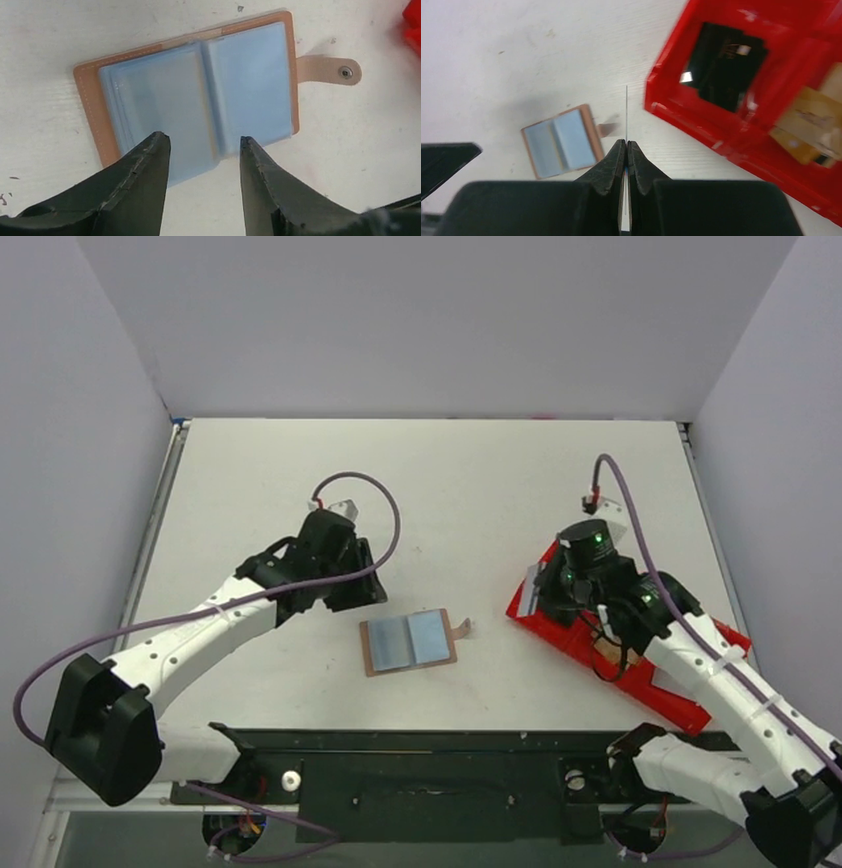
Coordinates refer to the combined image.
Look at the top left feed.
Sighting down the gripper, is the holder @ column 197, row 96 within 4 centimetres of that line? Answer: no
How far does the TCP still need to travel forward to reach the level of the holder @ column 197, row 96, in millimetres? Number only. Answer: 84
